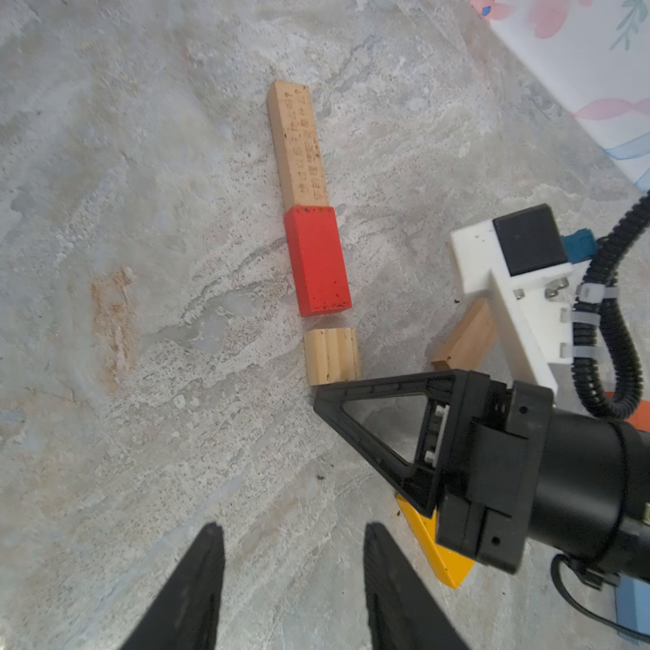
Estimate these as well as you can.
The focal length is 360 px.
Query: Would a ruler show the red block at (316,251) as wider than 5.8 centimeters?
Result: nope
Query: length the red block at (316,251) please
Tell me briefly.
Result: 6.0 centimeters.
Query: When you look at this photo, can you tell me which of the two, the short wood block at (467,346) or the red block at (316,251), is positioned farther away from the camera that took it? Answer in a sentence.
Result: The more distant is the short wood block.
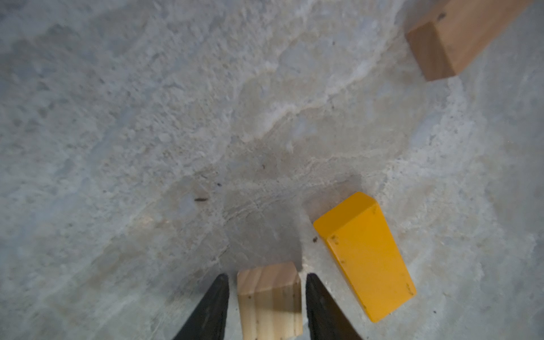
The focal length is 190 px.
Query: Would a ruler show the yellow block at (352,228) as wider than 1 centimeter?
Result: yep
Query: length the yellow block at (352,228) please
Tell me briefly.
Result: 6.2 centimeters.
